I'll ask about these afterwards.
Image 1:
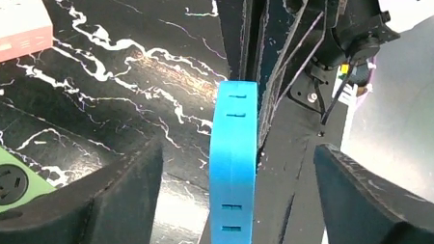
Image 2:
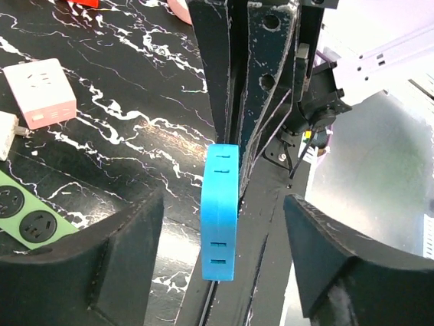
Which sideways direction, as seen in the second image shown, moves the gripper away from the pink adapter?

Right.

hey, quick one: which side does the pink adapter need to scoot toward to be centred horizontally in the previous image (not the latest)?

Right.

